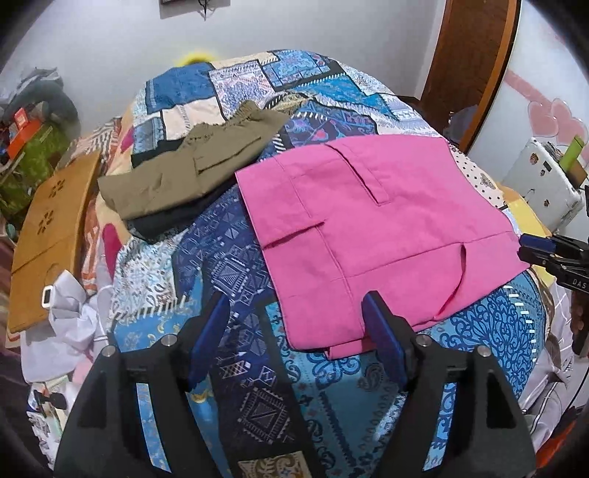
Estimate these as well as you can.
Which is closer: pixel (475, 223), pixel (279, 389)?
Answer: Pixel (279, 389).
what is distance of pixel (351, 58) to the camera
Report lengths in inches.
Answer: 53.2 in.
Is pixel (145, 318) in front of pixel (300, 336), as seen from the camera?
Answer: No.
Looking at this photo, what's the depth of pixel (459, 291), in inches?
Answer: 4.6 in.
